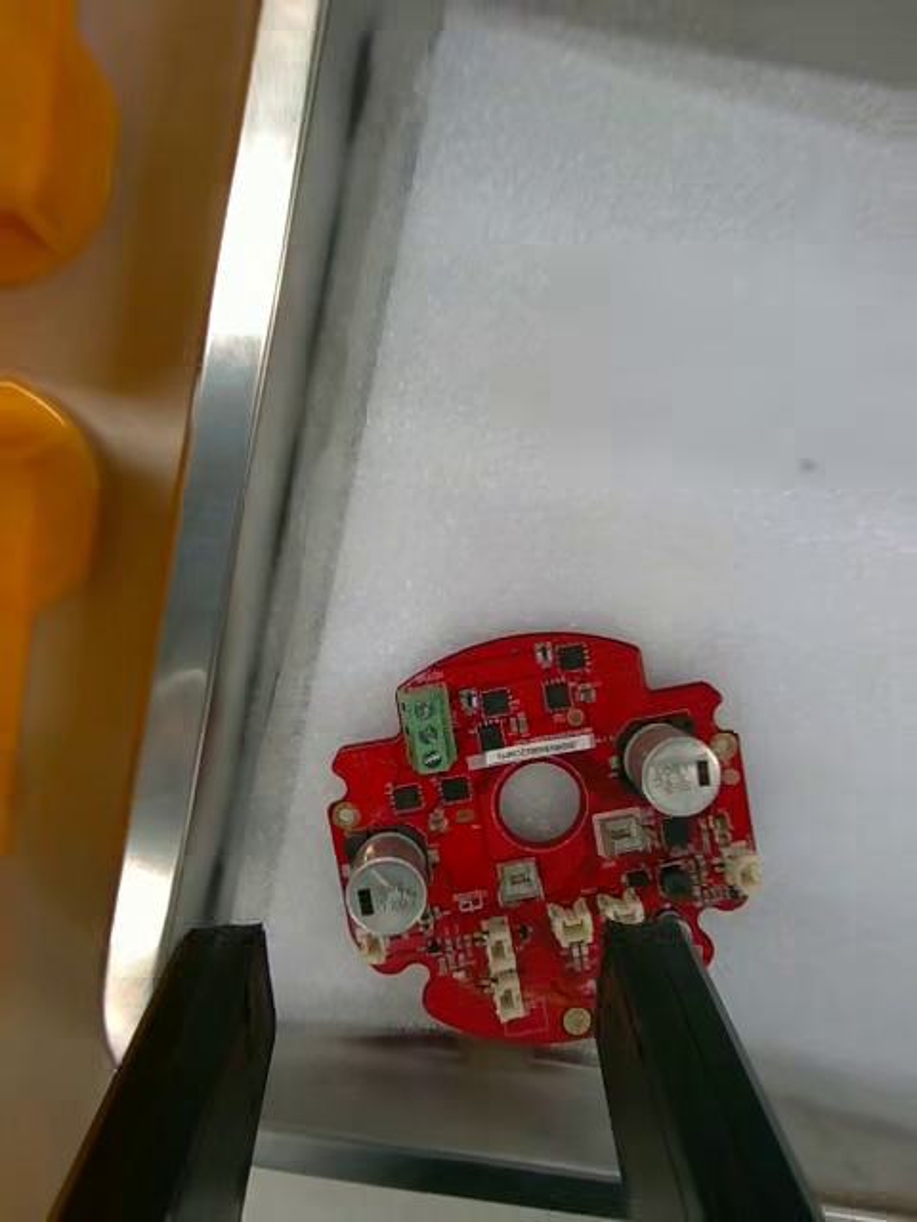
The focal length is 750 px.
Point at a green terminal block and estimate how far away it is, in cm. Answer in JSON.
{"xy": [425, 718], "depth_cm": 16.0}
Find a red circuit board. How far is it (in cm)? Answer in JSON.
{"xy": [469, 850], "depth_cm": 16.4}
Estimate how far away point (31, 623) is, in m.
0.161
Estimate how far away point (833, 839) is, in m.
0.178
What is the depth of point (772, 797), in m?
0.176
